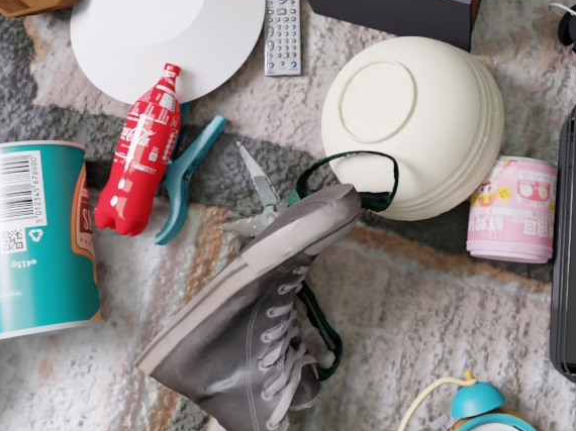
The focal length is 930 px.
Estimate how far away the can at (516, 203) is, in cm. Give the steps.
Edge pixels: (511, 156), (511, 262)
Actual span parallel to the image plane ≈ 8.3 cm
Span in the image = 262 - 156 = 106 px
Depth = focal length × actual span / span in the image = 930 × 8.3 / 106 = 72.8 cm
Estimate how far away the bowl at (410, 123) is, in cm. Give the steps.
Edge pixels: (319, 126), (505, 126)
Actual span parallel to the image plane ≈ 14.3 cm
Span in the image = 505 - 319 = 186 px
Depth = focal length × actual span / span in the image = 930 × 14.3 / 186 = 71.5 cm
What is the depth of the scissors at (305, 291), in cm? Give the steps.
Edge pixels: (327, 155), (325, 380)
Actual span parallel to the image plane ≈ 17.3 cm
Span in the image = √((327 - 325)² + (380 - 155)²) = 225 px
Depth = focal length × actual span / span in the image = 930 × 17.3 / 225 = 71.5 cm
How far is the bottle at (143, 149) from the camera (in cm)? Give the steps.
Edge pixels: (172, 63), (116, 232)
Actual span parallel to the image plane ≈ 14.4 cm
Span in the image = √((172 - 116)² + (232 - 63)²) = 178 px
Depth = focal length × actual span / span in the image = 930 × 14.4 / 178 = 75.2 cm
